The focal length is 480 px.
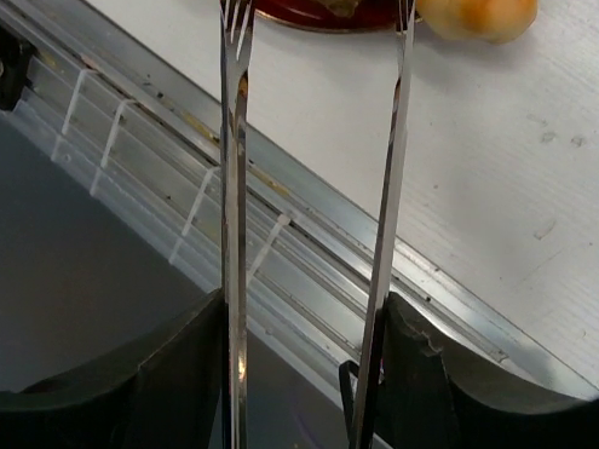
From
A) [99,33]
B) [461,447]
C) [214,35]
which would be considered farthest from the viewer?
[99,33]

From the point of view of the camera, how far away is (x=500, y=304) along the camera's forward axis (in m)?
0.286

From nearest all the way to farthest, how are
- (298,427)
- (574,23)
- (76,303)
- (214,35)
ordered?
(574,23) → (214,35) → (298,427) → (76,303)

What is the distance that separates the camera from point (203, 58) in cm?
35.4

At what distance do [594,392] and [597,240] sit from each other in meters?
0.096

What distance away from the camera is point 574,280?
26.5 cm

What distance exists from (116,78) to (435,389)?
1.335 ft

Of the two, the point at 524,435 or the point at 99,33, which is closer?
the point at 524,435

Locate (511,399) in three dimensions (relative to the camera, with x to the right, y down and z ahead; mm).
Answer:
(30, 25, 63)

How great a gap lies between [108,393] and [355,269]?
0.902 feet

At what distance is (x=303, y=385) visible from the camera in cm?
36.9

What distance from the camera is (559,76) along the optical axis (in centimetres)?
25.3

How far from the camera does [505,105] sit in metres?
0.268

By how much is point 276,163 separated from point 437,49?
0.136 meters

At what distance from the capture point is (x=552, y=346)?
276 millimetres

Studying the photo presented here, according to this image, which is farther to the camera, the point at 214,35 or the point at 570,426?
the point at 214,35

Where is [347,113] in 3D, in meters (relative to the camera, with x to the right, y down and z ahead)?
(0.032, -0.072, 0.311)

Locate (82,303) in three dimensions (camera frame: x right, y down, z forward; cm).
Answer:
(-21.0, 7.6, 46.6)

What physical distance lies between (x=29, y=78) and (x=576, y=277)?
47.5cm

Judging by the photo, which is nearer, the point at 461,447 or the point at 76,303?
the point at 461,447

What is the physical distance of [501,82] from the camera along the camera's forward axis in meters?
0.266

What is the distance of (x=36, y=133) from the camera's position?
1.480ft

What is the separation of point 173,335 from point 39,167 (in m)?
0.423
